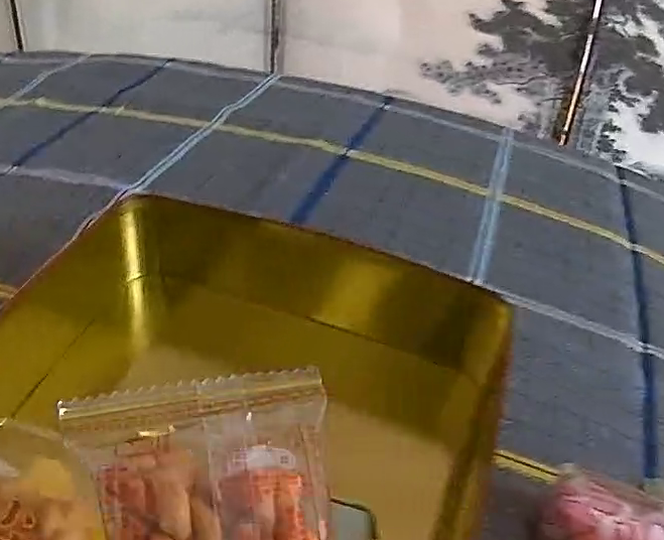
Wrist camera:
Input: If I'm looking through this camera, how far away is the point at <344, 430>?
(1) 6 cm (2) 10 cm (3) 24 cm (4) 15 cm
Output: 3
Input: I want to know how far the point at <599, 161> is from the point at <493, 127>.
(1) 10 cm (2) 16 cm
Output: 1
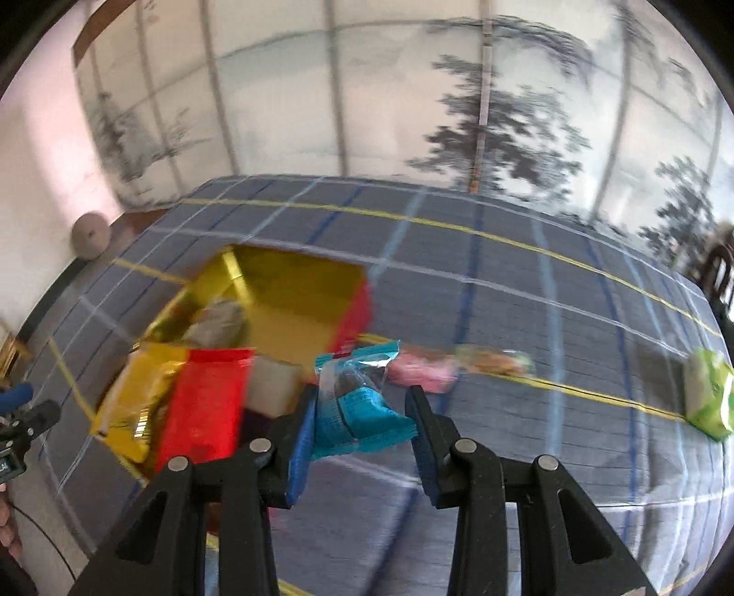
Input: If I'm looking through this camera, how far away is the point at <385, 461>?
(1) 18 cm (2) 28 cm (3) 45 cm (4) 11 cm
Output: 1
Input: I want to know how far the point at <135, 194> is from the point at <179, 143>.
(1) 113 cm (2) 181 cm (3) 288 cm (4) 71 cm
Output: 4
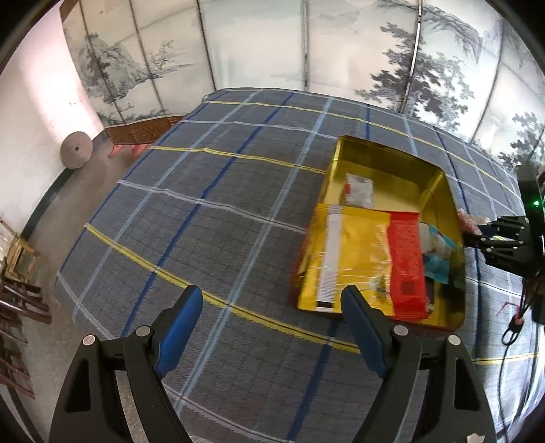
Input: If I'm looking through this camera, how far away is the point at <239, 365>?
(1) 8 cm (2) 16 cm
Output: 2
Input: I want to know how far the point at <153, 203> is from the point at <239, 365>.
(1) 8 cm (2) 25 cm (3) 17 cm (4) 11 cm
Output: 2
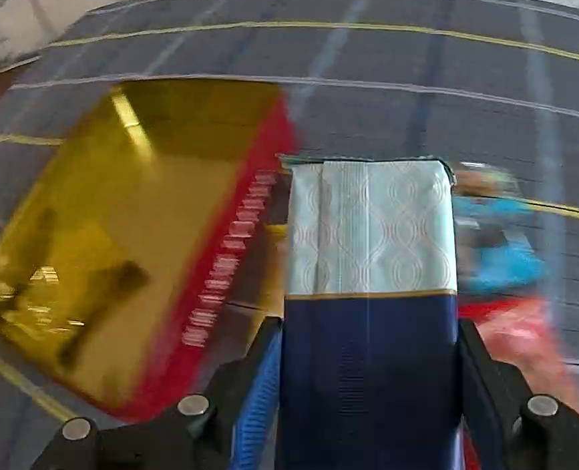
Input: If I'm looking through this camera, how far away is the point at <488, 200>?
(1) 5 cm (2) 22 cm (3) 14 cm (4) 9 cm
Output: 2
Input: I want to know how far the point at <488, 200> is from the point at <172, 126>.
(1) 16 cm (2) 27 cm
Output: 2
